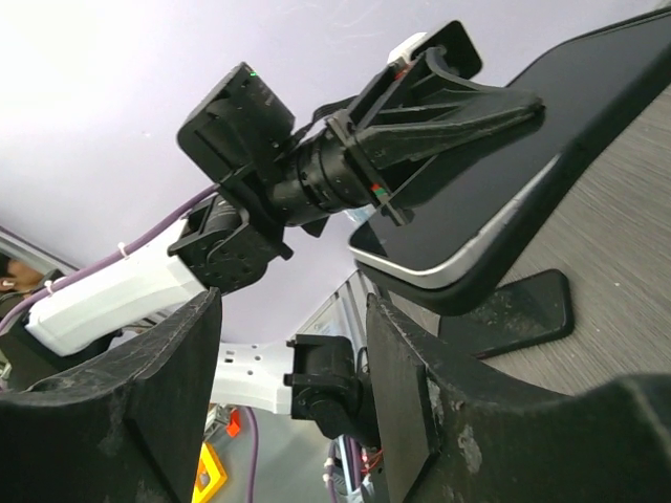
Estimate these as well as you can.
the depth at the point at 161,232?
The camera is 37.6 centimetres from the point at 161,232.
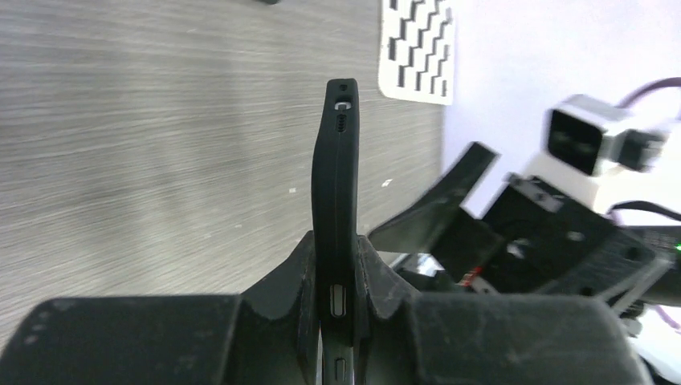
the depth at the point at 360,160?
The camera is 50.7 centimetres from the point at 360,160.
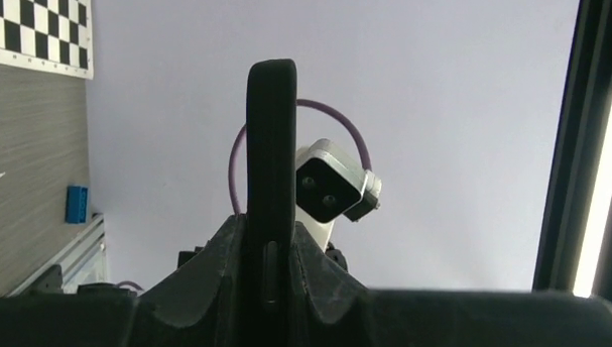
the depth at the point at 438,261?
The camera is 95.3 centimetres from the point at 438,261.
